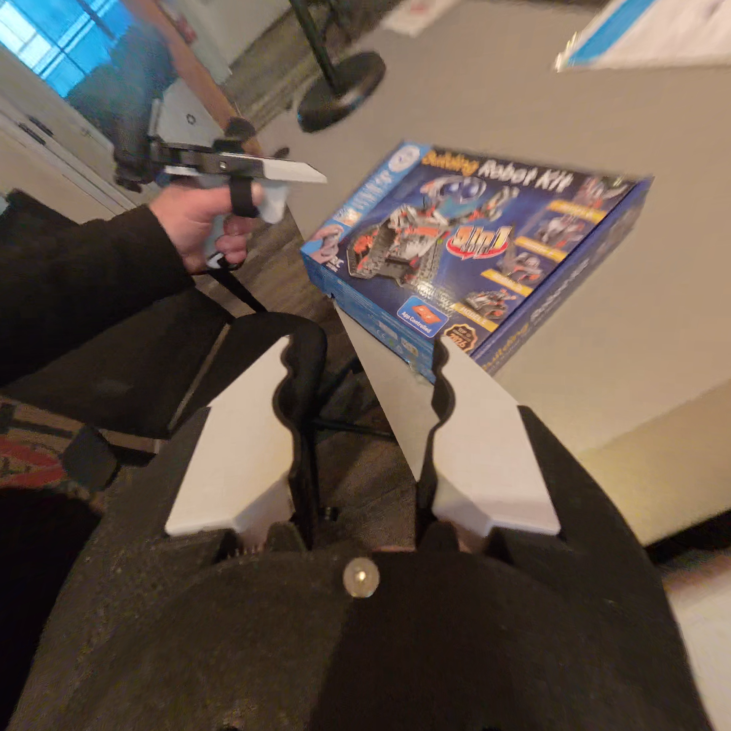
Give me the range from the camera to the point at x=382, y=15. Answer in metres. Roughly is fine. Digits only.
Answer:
3.28
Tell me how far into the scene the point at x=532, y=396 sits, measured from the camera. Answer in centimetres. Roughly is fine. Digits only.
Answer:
28
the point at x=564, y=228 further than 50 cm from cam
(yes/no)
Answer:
No.
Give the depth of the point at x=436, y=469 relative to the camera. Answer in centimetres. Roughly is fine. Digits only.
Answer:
7
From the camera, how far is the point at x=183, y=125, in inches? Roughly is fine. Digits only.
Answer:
128
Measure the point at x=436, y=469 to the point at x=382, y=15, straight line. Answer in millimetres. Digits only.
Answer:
4945
